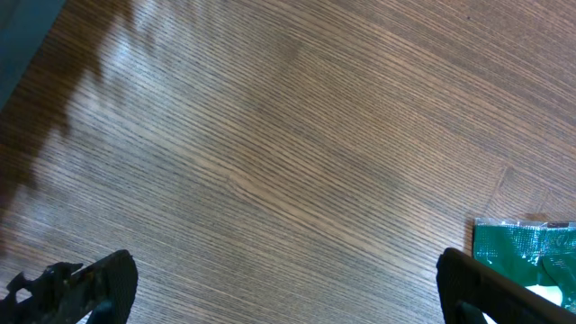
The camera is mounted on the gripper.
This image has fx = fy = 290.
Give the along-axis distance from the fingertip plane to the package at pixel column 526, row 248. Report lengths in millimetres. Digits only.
84
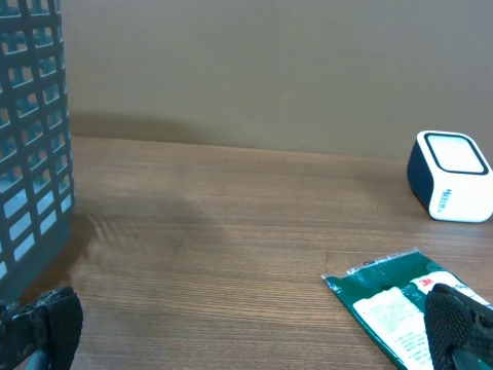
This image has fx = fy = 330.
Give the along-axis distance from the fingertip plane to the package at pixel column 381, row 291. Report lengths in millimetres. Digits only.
178
